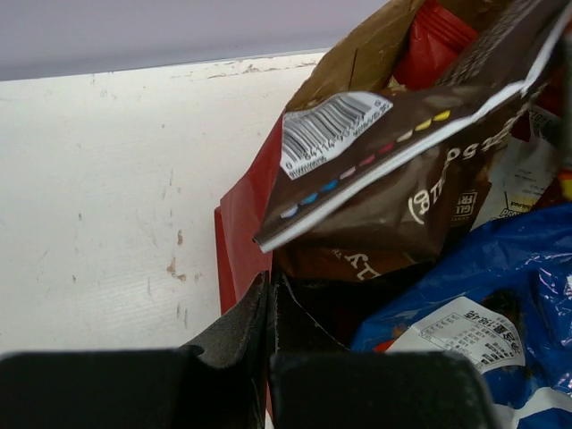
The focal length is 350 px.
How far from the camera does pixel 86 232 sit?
348 mm

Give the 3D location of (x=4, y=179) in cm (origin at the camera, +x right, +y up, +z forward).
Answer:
(-28.9, 3.8, 34.6)

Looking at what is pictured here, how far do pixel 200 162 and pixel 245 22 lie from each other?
0.537 feet

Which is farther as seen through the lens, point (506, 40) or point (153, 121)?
point (153, 121)

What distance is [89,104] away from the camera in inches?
14.77

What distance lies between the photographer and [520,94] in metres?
0.103

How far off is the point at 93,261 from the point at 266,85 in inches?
10.65

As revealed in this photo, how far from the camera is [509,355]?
0.471 ft

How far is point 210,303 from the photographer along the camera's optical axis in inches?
13.85

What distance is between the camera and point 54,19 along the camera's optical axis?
1.065 feet

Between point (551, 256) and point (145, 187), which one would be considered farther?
point (145, 187)

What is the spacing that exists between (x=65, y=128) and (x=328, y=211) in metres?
0.383

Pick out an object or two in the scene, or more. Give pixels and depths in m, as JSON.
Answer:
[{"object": "brown chip bag", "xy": [393, 205], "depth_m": 0.093}, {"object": "red candy bag", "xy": [433, 40], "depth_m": 0.151}, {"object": "blue-white packet", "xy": [487, 299], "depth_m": 0.145}]

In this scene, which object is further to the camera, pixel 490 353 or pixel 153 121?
pixel 153 121

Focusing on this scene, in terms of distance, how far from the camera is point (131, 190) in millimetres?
364

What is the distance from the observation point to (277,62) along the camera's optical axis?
16.61 inches

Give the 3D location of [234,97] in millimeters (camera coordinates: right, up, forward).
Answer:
(-67, 139, 403)

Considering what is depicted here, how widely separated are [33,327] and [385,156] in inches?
14.68
